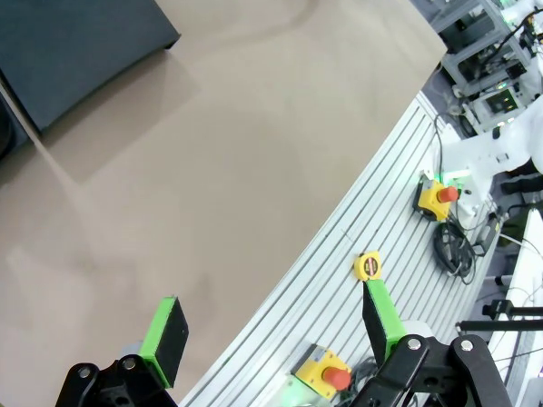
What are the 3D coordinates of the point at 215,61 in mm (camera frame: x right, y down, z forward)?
(-84, -215, 462)

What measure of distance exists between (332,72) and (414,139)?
1.251 ft

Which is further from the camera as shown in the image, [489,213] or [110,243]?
[489,213]

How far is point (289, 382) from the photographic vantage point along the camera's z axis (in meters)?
0.560

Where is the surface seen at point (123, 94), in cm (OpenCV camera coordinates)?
(-19.8, -14.7, 39.7)

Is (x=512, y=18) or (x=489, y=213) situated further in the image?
(x=512, y=18)

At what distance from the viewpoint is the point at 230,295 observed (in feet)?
1.353

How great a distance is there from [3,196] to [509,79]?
2844 mm

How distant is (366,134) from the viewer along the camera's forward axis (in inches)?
22.06

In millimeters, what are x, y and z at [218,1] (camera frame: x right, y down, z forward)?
(-90, -345, 485)

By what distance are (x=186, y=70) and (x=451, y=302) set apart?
0.841 metres

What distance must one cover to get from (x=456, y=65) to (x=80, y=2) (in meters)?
2.521

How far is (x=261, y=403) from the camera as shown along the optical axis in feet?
1.747

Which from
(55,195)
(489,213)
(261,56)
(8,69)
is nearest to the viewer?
(8,69)

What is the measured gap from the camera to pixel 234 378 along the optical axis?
20.67 inches

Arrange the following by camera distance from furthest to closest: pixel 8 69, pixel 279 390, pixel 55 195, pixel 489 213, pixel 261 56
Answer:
1. pixel 489 213
2. pixel 279 390
3. pixel 261 56
4. pixel 55 195
5. pixel 8 69

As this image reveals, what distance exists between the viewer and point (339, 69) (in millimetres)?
564

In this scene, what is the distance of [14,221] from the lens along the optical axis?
313 millimetres

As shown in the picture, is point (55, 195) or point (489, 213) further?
point (489, 213)

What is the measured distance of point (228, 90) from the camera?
1.518 feet

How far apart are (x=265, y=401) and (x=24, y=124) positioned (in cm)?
59.6

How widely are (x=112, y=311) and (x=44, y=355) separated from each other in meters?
0.111

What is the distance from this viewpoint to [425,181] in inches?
30.11
